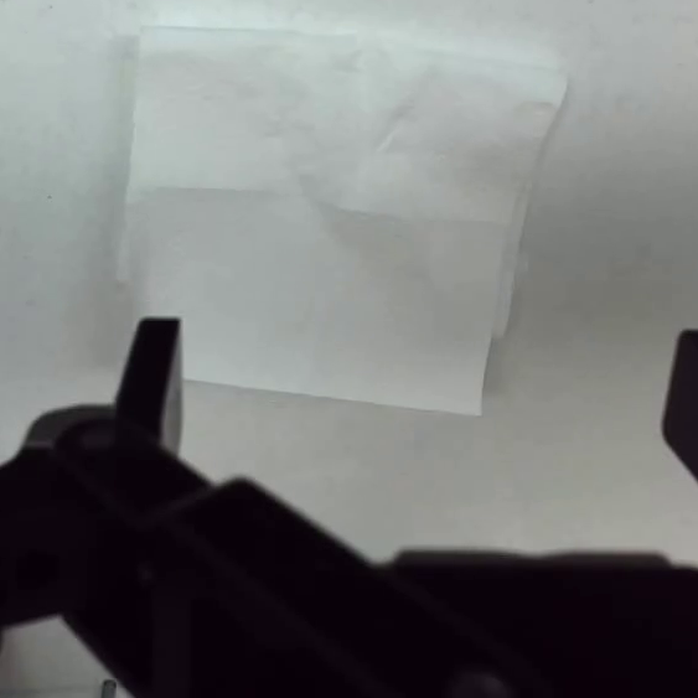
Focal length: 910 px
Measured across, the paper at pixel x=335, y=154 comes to 21.9 centimeters.
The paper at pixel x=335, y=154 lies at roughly 48.6 centimeters from the camera.
